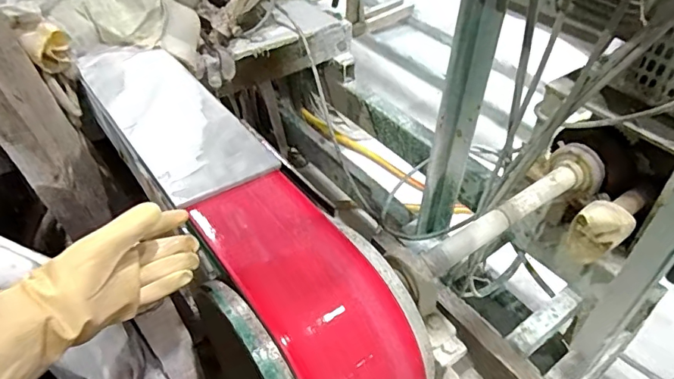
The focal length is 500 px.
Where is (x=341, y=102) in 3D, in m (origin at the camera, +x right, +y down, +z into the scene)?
(0.011, -0.235, 1.342)

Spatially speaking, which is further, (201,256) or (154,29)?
(154,29)

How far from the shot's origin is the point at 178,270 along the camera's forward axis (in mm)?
532

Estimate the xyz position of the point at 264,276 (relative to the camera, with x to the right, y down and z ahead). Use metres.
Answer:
(-0.082, 0.099, 0.565)

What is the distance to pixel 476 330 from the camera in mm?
858

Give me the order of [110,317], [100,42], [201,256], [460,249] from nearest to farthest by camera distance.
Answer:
[110,317] < [201,256] < [460,249] < [100,42]

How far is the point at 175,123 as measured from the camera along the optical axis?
0.716 m

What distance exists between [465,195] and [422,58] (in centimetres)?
148.6

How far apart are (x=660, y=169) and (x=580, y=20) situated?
0.966 feet

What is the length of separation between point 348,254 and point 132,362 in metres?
0.377

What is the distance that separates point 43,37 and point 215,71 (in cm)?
32.4

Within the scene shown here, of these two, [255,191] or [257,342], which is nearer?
[257,342]

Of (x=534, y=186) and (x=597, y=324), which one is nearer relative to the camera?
(x=597, y=324)

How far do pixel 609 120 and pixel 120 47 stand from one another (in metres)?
0.835

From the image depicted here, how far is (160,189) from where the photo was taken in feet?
2.079

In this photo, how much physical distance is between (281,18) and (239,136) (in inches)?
20.30

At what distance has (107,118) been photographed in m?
0.733

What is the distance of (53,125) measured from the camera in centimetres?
78.3

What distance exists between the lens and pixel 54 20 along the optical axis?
776mm

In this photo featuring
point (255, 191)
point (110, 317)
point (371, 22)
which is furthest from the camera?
point (371, 22)

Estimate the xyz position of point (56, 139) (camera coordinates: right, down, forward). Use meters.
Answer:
(-0.446, -0.079, 0.789)

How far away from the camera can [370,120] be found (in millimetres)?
1293

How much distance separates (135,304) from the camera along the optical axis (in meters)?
0.480
